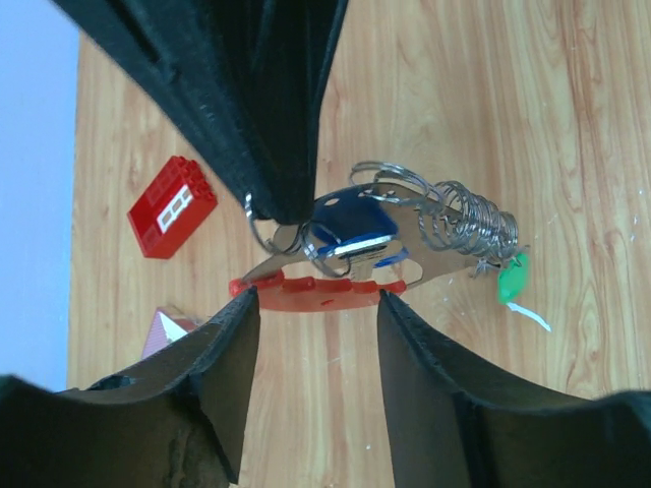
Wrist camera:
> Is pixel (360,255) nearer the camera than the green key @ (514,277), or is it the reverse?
It's pixel (360,255).
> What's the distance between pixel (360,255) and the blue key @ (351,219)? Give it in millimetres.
It's about 12 millimetres.
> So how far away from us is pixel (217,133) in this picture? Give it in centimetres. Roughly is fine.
Approximately 9 centimetres.
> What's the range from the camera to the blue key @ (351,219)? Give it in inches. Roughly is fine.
Somewhere near 5 inches.
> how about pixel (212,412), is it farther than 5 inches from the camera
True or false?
false
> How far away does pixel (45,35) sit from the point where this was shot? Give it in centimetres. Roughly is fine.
I'd say 64 centimetres.
